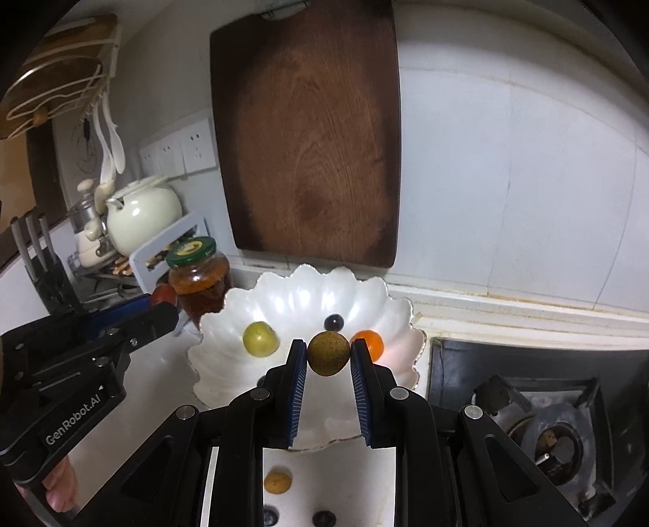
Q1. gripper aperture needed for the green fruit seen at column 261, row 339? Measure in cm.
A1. Maybe 5.0 centimetres.

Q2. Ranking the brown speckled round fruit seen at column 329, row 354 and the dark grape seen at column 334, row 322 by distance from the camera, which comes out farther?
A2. Looks like the dark grape.

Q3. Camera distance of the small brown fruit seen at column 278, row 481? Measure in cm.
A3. 17.7 centimetres, roughly.

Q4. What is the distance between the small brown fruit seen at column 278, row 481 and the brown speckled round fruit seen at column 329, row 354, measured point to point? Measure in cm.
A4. Somewhere around 17.5 centimetres.

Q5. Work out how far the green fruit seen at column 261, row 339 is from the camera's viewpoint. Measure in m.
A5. Around 0.310 metres.

